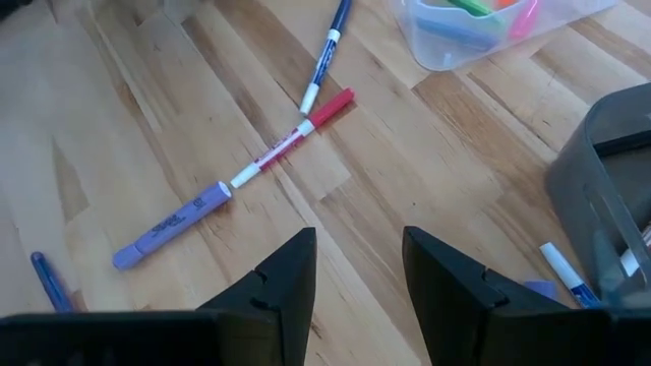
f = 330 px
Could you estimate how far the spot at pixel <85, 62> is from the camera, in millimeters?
395 millimeters

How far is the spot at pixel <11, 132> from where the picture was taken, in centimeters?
38.8 centimeters

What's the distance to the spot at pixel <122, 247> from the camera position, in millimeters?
309 millimeters

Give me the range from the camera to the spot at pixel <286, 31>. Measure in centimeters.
34.1 centimeters

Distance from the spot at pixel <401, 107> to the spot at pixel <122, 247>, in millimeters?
288 millimeters

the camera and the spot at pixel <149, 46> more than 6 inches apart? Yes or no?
yes

